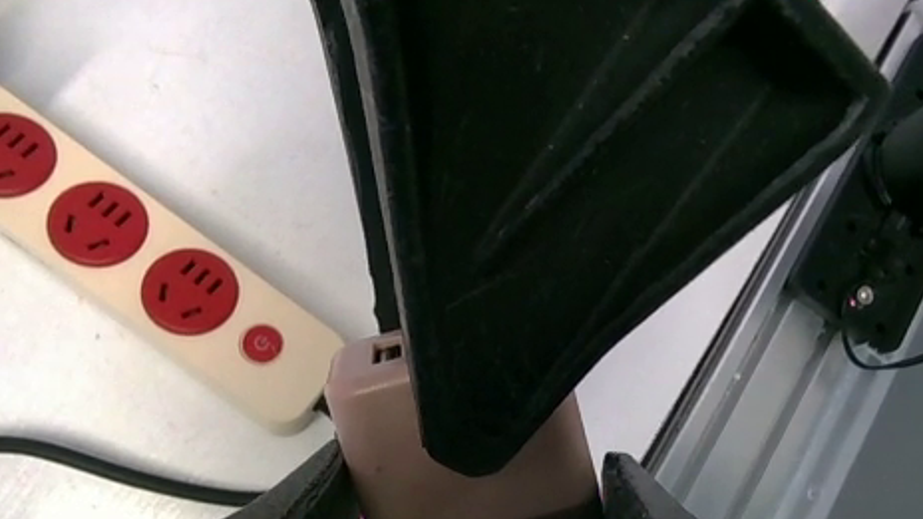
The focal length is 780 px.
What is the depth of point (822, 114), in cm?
9.4
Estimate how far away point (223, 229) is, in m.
0.350
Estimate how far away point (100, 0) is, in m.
0.355
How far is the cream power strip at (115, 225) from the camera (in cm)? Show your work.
Real span ≈ 4.7 cm
Edge pixels: (73, 285), (141, 190)
Span in the image = √((141 - 73)² + (285 - 190)²) = 117 px
Depth = focal length · real span / span in the image = 780 · 4.7 / 117 = 31.3 cm
